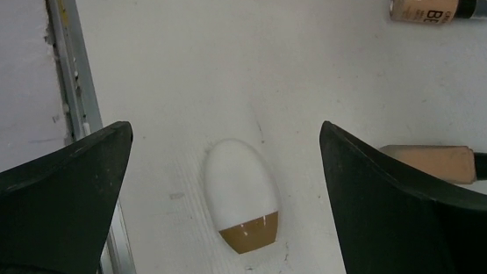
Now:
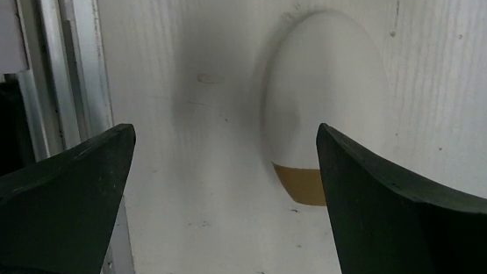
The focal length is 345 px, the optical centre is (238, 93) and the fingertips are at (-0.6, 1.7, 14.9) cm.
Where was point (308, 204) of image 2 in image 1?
[247, 251]
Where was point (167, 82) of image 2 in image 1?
[154, 204]
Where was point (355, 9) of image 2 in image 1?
[239, 135]
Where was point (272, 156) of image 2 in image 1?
[216, 227]
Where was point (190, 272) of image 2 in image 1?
out of view
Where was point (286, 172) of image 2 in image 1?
[227, 233]
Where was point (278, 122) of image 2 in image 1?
[215, 205]
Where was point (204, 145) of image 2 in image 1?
[182, 238]
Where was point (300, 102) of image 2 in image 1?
[225, 190]
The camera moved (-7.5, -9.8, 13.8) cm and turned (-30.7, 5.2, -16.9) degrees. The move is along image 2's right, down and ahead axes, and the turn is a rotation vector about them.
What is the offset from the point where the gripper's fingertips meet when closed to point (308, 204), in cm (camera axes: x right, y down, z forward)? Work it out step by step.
Match in image 1: (247, 251)
Lens distortion: small
With the camera's turn undone = (247, 251) rotated by (30.7, -5.2, 16.9) degrees = (200, 51)
Parallax in y = 51 - 204 = -153 px
Pixels from centre = 51 - 93 = -42 px
Depth = (focal length · move down - pixels from centre · move ahead) / parallax = (345 · (-9.8) - (-42) · 13.8) / (-153) = (-3381 - (-579.6)) / (-153) = -2801.4 / (-153) = 18.3 cm
Right of the camera = (x - centre x) · depth / focal length = (308 - 238) · 18.3 / 345 = 3.7 cm
Down from the camera = (y - centre y) · depth / focal length = (204 - 93) · 18.3 / 345 = 5.9 cm
Offset = (right, down, depth) - fingertips = (3.7, 5.9, 18.3) - (-0.6, 1.7, 14.9) = (4.3, 4.2, 3.4) cm
Between the fingers? no
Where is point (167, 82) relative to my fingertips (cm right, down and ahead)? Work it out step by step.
Match in image 1: (154, 204)
Lens distortion: small
With the camera's turn undone = (154, 204) rotated by (30.7, -5.2, 16.9) degrees = (119, -18)
Parallax in y = -18 - 82 = -100 px
Pixels from centre = -18 - 93 = -111 px
Depth = (focal length · move down - pixels from centre · move ahead) / parallax = (345 · (-9.8) - (-111) · 13.8) / (-100) = (-3381 - (-1531.8)) / (-100) = -1849.2 / (-100) = 18.5 cm
Right of the camera = (x - centre x) · depth / focal length = (167 - 238) · 18.5 / 345 = -3.8 cm
Down from the camera = (y - centre y) · depth / focal length = (82 - 93) · 18.5 / 345 = -0.6 cm
Offset = (right, down, depth) - fingertips = (-3.8, -0.6, 18.5) - (-0.6, 1.7, 14.9) = (-3.2, -2.3, 3.6) cm
Between the fingers? no
